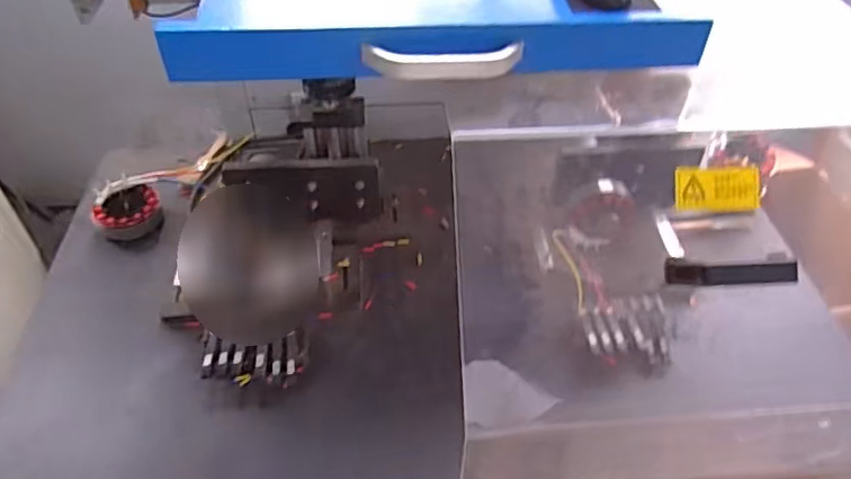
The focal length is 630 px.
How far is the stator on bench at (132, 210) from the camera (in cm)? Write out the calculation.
Opposite edges: (94, 224), (161, 202)
True size: about 9.8 cm
Size in pixels = sqrt((161 - 94)^2 + (224 - 202)^2) = 71 px
Distance = focal length * true size / size in pixels = 630 * 9.8 / 71 = 87.0 cm
